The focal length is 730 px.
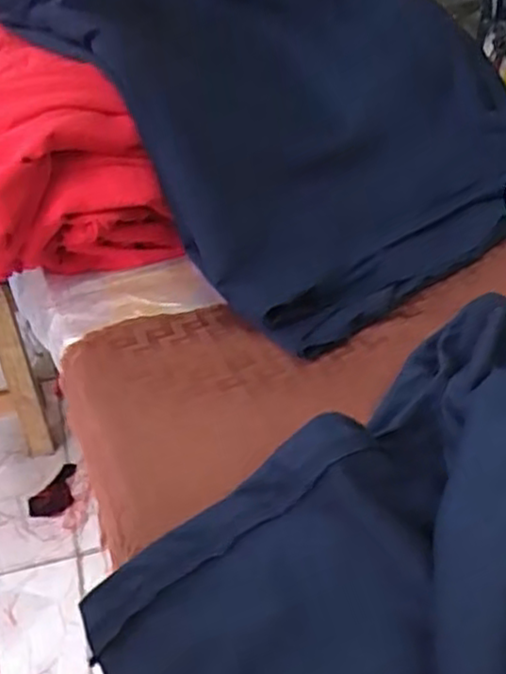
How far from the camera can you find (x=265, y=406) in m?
0.461

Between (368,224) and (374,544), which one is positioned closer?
(374,544)

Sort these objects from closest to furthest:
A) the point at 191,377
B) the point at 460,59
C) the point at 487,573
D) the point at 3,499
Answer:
the point at 487,573, the point at 191,377, the point at 460,59, the point at 3,499

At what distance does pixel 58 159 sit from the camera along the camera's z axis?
511 millimetres

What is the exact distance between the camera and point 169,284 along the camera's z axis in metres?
0.574

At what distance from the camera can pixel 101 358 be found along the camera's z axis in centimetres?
48.9

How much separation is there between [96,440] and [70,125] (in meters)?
0.220

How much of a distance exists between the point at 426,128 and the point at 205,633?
1.505 ft

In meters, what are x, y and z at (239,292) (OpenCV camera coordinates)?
(-0.009, -0.031, 0.506)

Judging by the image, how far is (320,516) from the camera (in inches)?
13.84

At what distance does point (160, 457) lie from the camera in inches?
16.72

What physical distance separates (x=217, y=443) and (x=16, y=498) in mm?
923

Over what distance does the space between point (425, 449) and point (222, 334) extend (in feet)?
0.534

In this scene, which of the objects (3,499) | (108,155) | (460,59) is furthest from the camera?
(3,499)

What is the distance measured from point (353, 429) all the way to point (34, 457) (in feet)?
3.485

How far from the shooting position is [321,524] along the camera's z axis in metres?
0.350

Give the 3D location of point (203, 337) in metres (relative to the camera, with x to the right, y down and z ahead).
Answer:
(-0.034, 0.000, 0.506)

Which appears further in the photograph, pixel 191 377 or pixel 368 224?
pixel 368 224

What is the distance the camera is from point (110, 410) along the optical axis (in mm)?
455

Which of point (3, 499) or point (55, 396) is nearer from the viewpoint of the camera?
point (3, 499)

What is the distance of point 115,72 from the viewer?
2.002ft

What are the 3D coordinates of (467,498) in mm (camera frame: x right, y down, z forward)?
(101, 76, 341)

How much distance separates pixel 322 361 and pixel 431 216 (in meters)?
0.189
